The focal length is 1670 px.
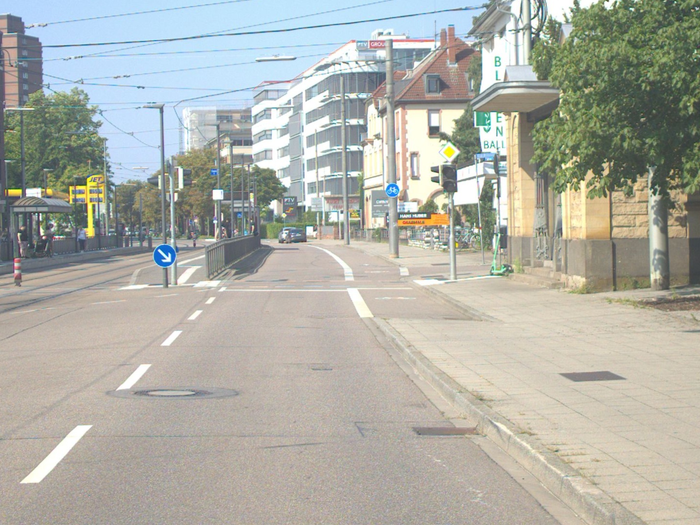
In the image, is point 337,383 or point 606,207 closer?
point 337,383

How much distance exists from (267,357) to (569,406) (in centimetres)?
720

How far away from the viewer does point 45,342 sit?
23.2m

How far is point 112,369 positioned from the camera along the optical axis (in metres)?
18.7

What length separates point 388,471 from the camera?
36.1 ft

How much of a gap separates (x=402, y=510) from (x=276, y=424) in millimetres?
4168

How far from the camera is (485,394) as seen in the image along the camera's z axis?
14790 millimetres

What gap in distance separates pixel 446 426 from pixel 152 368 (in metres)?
5.75

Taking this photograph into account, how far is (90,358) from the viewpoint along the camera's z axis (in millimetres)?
20353

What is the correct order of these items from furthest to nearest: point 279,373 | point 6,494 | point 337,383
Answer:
point 279,373
point 337,383
point 6,494

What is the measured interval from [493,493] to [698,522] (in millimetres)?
1927

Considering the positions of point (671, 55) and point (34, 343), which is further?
point (671, 55)

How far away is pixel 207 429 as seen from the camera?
13.1m

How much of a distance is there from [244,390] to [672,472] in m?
6.87

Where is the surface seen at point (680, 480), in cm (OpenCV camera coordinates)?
(191, 125, 968)

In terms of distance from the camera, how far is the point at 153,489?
10.2 metres

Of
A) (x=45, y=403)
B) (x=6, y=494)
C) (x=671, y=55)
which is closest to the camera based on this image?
(x=6, y=494)

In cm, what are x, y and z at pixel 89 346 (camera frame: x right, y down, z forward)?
(-347, 112, 2215)

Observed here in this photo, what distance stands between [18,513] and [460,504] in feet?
8.16

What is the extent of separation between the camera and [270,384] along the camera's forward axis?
1695 centimetres

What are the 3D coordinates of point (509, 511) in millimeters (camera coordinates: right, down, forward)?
(893, 1387, 9376)

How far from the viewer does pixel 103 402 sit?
49.3ft

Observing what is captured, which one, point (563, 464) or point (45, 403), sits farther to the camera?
point (45, 403)
